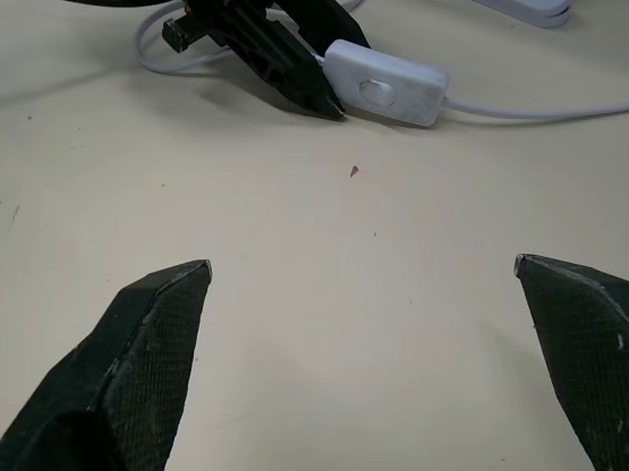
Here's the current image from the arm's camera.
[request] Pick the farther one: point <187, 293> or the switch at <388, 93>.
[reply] the switch at <388, 93>
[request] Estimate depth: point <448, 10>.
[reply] approx. 28.5 cm
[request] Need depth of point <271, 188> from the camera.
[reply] approx. 20.6 cm
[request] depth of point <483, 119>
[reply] approx. 22.2 cm
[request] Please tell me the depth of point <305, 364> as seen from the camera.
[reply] approx. 14.9 cm
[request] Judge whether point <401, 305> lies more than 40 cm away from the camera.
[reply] no
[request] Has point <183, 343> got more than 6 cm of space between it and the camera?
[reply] yes
